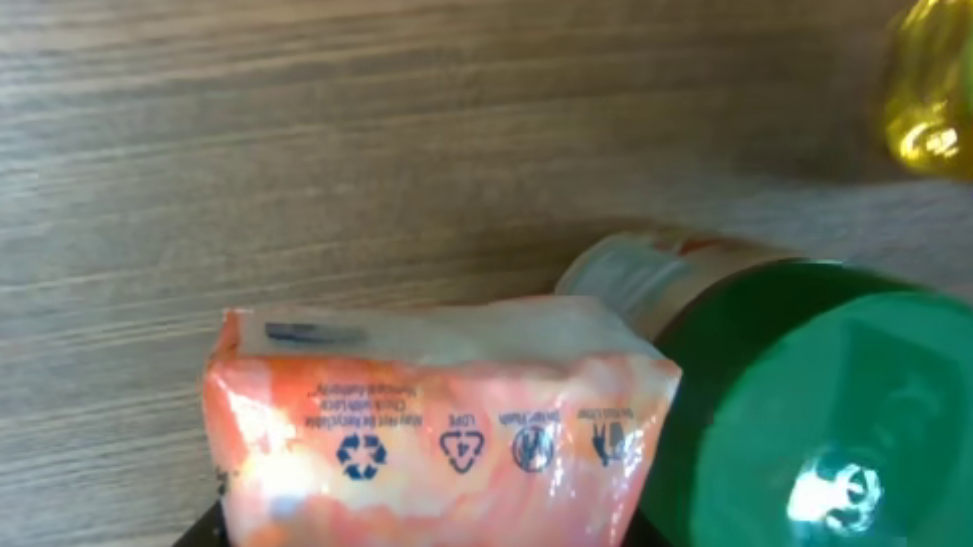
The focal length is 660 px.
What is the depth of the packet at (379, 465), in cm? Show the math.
Actual span ~ 4.3 cm
Edges: (218, 465), (648, 465)
Apparent span = 648 - 218 = 430 px
Depth = focal length * actual span / apparent span = 660 * 4.3 / 430 = 6.6 cm
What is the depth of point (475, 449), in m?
0.064
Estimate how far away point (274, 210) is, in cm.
17.0
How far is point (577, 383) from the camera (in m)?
0.064
